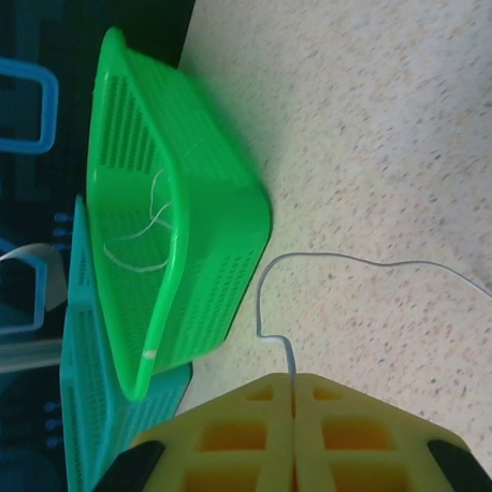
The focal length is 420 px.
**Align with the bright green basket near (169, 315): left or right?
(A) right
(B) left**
B

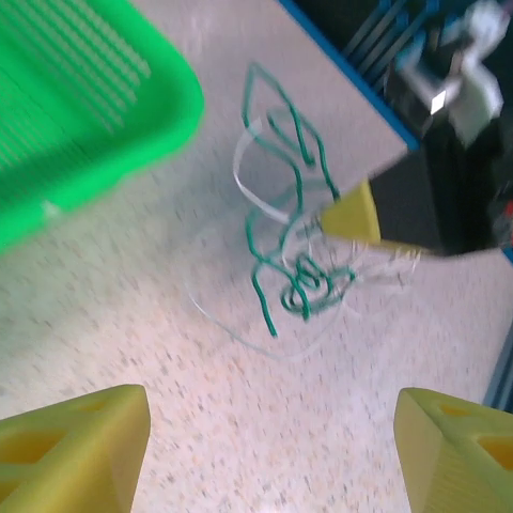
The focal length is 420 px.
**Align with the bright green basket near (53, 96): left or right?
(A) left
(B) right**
A

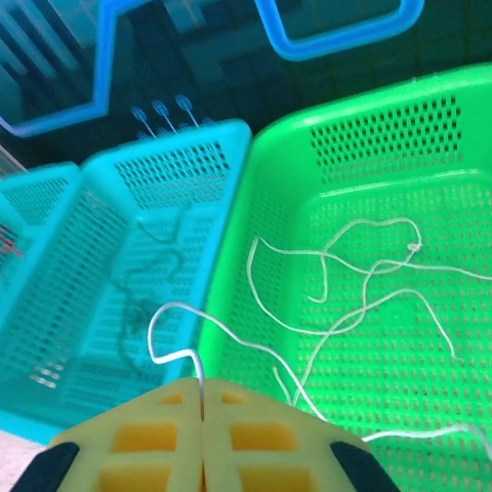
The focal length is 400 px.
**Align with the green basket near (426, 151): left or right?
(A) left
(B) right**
B

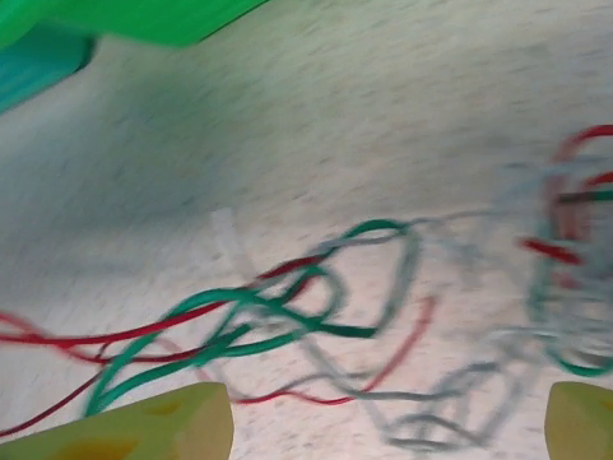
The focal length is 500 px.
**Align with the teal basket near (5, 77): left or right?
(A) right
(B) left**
B

